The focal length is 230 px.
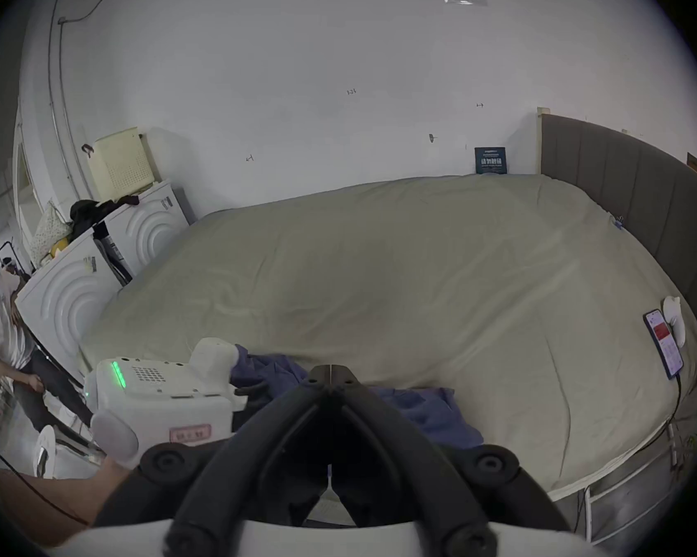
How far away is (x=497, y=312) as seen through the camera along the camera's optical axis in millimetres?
356

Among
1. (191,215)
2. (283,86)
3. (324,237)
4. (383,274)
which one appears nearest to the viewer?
(383,274)

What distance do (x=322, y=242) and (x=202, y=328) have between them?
395mm

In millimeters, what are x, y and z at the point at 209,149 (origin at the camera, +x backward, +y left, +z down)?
(-1107, 838, -777)

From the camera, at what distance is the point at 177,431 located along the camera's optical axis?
11.8 centimetres

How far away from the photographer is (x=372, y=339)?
1.239 ft

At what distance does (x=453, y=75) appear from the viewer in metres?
0.727

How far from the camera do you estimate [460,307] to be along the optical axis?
385 millimetres

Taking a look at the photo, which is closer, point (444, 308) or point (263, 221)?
point (444, 308)

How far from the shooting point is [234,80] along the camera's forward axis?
83.4 centimetres

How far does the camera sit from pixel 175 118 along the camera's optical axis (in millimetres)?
966

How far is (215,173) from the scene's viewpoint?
1.207 m

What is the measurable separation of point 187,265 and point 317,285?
0.591 m

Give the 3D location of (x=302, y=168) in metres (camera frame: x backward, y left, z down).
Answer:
(-1.136, 0.241, -0.582)

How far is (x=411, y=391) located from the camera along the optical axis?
0.272 metres

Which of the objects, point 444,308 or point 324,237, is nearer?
point 444,308

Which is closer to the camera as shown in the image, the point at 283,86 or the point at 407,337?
the point at 407,337

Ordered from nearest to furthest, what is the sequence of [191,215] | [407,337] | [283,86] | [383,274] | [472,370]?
[472,370] < [407,337] < [383,274] < [283,86] < [191,215]

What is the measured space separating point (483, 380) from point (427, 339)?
0.112 m

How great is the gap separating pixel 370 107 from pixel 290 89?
1.345 ft

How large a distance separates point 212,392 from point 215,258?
2.250 ft

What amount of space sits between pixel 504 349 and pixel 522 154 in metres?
1.143

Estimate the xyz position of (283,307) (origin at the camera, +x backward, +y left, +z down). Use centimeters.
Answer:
(-47.4, 13.4, 6.2)
